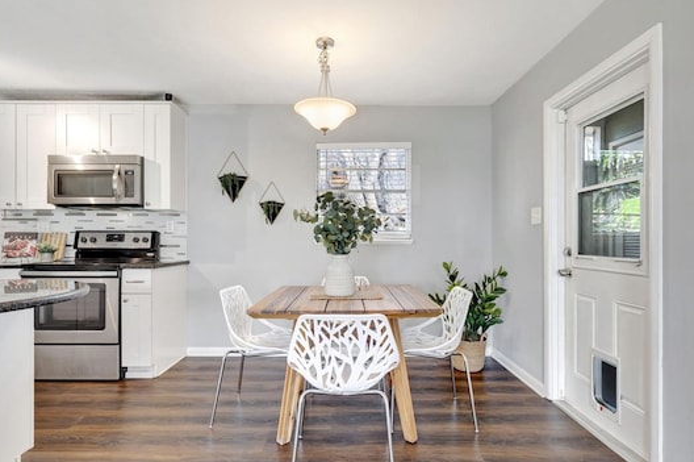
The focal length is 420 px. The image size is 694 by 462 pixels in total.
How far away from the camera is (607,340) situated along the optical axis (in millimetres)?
2260

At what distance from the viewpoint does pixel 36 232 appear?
3852 mm

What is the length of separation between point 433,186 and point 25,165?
3.55m

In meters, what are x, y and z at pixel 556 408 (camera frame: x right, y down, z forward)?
(1.32, 1.12, 2.60)

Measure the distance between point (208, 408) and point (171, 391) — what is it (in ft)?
1.60

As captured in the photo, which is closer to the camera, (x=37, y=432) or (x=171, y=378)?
(x=37, y=432)

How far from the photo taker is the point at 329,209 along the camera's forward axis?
241cm

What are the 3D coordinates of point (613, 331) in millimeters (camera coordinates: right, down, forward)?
(1421, 535, 2214)

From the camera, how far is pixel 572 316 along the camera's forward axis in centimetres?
265

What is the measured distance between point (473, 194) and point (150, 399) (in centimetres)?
315

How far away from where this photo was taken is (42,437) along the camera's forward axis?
2241 millimetres

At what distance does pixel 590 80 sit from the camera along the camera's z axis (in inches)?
91.9

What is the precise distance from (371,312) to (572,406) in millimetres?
1637

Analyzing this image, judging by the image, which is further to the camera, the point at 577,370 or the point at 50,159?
the point at 50,159

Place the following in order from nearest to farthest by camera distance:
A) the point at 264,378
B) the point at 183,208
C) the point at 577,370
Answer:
the point at 577,370 → the point at 264,378 → the point at 183,208

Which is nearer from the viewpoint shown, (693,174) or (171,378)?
(693,174)

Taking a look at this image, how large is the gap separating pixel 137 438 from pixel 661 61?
10.2 ft

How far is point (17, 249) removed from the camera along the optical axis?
11.4 ft

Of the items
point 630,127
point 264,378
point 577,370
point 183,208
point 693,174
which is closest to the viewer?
point 693,174

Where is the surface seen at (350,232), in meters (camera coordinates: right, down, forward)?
(0.02, 0.01, 2.38)

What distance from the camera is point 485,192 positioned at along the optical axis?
3.97 metres

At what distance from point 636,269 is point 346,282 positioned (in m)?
1.48

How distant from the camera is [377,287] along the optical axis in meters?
2.96
